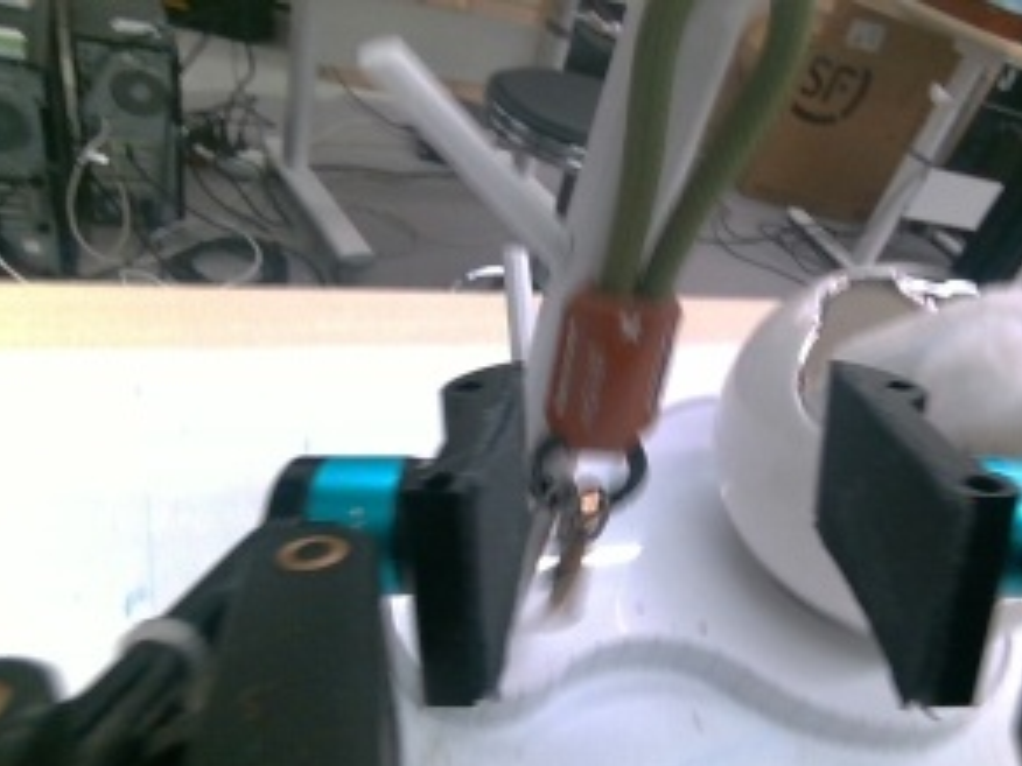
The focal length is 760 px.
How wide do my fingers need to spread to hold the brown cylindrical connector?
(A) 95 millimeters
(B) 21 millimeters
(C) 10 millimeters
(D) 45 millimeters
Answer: B
